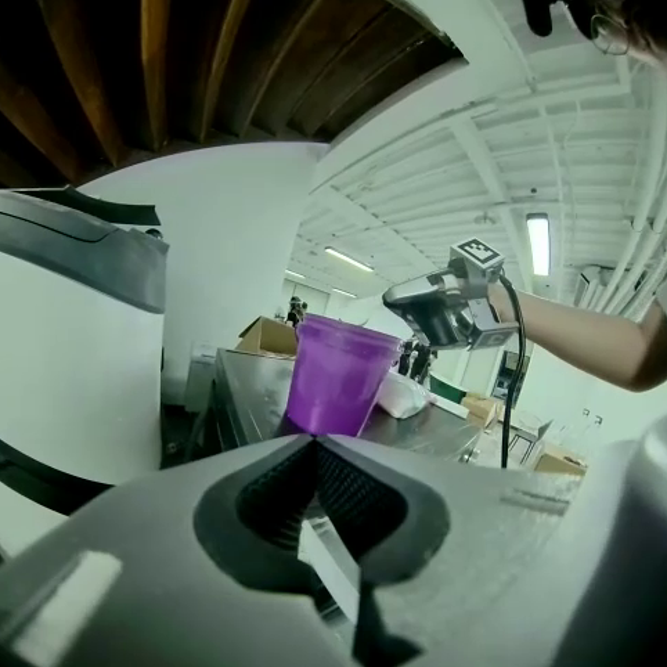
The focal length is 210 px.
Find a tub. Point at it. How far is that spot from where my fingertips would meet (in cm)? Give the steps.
Where the fingertips would meet: at (325, 426), depth ≈ 11.0 cm
Tub: at (339, 378), depth ≈ 26.9 cm
Forward = object depth − fingertip depth = 26.9 − 11.0 = 15.9 cm
Right of the fingertips ≈ 3.0 cm
Down from the fingertips ≈ 1.0 cm
Total distance = √(forward² + right² + down²) = √(15.9² + 3.0² + 1.0²) = 16.2 cm
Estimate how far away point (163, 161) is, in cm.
93.1
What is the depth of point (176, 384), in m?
1.396
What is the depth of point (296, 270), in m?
4.939
